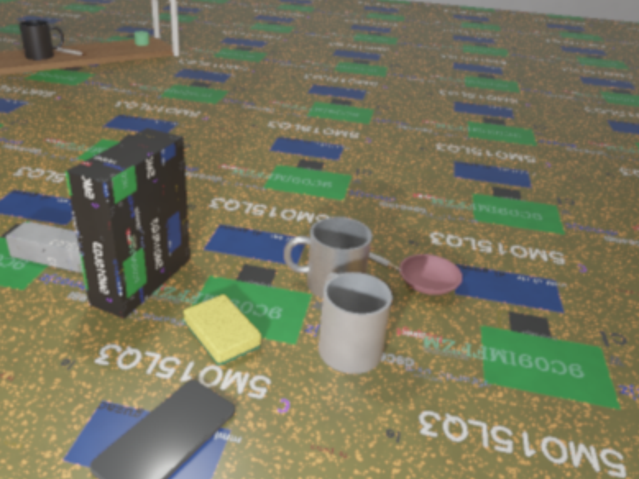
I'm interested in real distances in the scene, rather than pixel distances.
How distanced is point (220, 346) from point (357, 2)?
2.369 meters

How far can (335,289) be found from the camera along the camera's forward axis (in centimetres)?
74.7

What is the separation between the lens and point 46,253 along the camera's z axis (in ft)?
2.799

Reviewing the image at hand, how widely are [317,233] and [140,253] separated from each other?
0.256 meters

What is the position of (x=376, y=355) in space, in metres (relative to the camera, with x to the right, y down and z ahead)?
(0.071, 0.144, 0.730)

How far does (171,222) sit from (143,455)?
331 mm

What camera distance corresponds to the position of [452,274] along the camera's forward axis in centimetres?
89.7

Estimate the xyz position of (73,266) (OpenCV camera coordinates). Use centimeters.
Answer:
(-36.8, 4.1, 85.4)

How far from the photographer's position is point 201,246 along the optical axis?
93.4 cm

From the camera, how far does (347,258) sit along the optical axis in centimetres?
80.1

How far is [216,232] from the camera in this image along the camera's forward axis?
973 millimetres

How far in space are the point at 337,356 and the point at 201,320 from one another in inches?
7.20

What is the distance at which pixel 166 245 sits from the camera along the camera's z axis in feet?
2.705

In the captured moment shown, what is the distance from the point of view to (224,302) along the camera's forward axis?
78.6cm

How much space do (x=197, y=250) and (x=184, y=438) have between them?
365mm

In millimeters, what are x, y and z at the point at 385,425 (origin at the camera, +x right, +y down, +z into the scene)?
(74, 210, 667)

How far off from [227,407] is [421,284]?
363 mm

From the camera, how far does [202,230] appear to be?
975 millimetres
